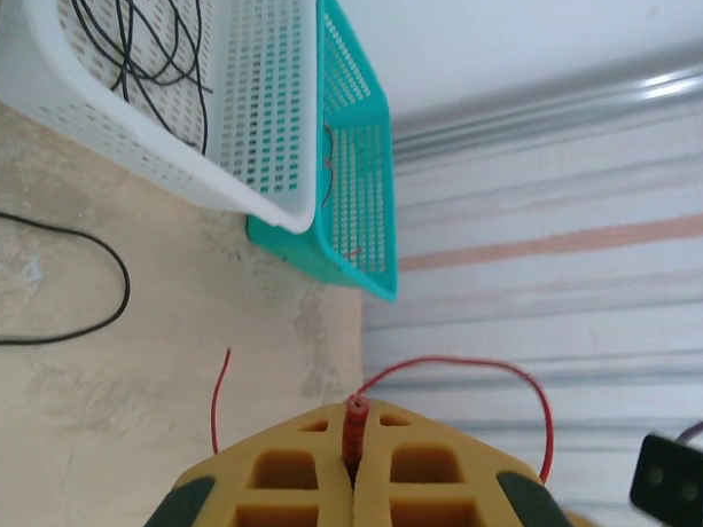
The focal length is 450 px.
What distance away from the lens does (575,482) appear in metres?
0.675

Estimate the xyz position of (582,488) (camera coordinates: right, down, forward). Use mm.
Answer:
(346, 338, 670)

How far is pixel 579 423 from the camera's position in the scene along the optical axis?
2.274 ft

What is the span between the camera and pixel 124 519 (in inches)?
12.12

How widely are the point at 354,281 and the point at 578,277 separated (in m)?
0.445

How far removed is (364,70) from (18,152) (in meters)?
0.501

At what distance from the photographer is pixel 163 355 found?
0.361 meters

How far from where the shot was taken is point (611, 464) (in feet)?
2.180

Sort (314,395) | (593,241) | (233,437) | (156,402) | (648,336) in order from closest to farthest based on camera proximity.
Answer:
1. (156,402)
2. (233,437)
3. (314,395)
4. (648,336)
5. (593,241)

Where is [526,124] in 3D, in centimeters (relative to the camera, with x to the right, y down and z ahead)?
(33.5, -26.6, 84.8)

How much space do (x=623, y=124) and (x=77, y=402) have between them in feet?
2.930

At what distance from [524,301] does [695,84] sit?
18.39 inches

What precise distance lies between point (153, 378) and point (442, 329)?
1.840ft

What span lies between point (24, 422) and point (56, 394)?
2.2 centimetres

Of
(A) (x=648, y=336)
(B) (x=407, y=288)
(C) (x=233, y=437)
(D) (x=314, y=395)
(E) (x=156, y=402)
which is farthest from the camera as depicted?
(B) (x=407, y=288)

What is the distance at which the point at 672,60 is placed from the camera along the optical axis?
0.773 meters

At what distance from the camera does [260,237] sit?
48.1 cm

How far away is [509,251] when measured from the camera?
80.1cm

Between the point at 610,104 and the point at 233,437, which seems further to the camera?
the point at 610,104

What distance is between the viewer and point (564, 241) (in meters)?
0.772

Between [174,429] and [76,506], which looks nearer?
[76,506]

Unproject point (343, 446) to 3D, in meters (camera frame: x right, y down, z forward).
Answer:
(-0.001, 0.028, 0.068)

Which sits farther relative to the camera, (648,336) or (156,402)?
(648,336)
